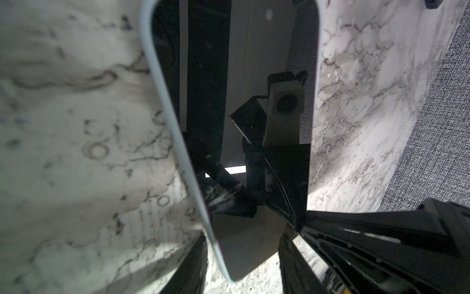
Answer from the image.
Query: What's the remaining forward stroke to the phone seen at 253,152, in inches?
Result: About 0.7 in.
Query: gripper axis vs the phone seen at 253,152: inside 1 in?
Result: Nope.
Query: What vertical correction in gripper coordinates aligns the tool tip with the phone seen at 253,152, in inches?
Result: Up by 1.9 in.
